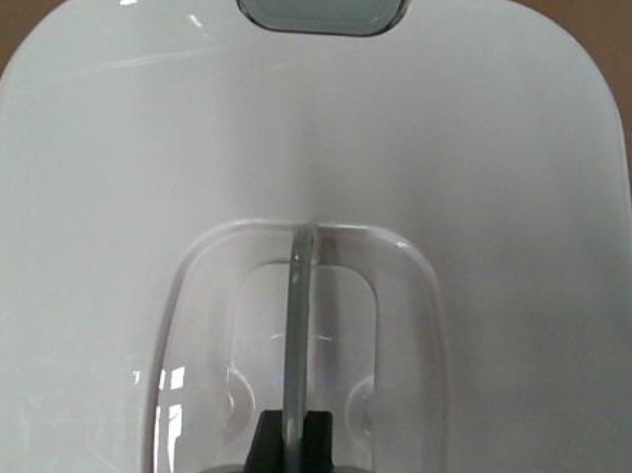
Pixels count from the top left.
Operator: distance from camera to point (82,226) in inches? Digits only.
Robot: 7.5
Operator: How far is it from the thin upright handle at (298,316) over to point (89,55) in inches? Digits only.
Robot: 5.0
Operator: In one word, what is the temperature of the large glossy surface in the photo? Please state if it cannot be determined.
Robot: Undeterminable
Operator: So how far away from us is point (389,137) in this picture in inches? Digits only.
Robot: 7.9
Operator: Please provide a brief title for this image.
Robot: Glossy White Surface with Recessed Handle
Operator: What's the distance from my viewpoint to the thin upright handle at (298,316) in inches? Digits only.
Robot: 6.3
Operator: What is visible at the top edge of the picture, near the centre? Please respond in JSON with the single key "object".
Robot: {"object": "grey-green panel with rounded corners"}
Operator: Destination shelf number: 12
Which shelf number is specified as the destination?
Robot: The specified destination is shelf number 12.
